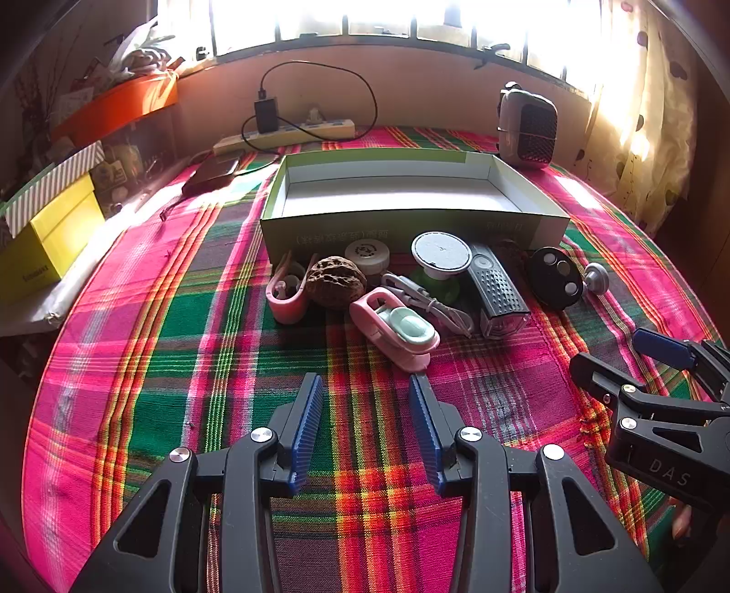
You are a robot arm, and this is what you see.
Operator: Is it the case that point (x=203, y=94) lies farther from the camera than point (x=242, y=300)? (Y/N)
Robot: Y.
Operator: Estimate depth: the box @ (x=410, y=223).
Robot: About 17.4 cm.
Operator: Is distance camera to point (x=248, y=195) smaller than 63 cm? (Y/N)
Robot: Y.
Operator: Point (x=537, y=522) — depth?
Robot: About 4.7 cm.
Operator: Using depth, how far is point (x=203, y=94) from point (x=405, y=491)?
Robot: About 70.2 cm.
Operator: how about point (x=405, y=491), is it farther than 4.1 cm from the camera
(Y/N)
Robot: Y.
